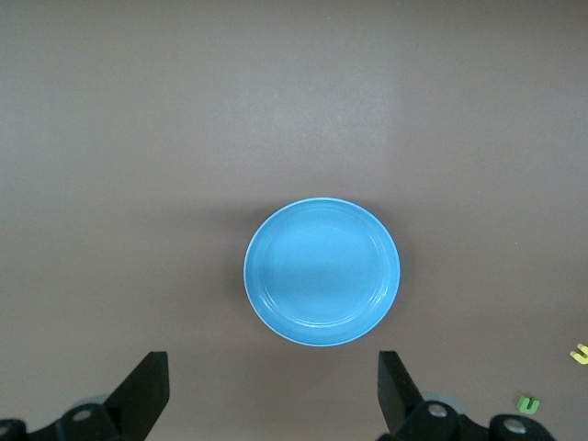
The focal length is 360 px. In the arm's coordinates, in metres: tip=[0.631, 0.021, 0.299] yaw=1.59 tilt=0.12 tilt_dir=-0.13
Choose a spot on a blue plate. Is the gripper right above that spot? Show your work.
Blue plate: pixel (322, 268)
Spot straight below the gripper: (292, 224)
Gap right in the picture ≈ 0.037 m
Gap up in the picture ≈ -0.061 m
Picture right, in the arm's axes = (cos(yaw), sin(yaw)) = (cos(1.59), sin(1.59)) = (-0.019, 1.000)
Picture up, in the arm's axes = (-sin(yaw), cos(yaw)) = (-1.000, -0.019)
Move = gap right × picture right + gap up × picture up = 0.037 × (-0.019, 1.000) + (-0.061) × (-1.000, -0.019) = (0.060, 0.038) m
Goal = tip + move = (0.631, 0.021) + (0.060, 0.038) = (0.691, 0.059) m
Length of the move = √(0.060² + 0.038²) = 0.071 m
Lined up (within 0.02 m)? 0.071 ≥ 0.02, so no
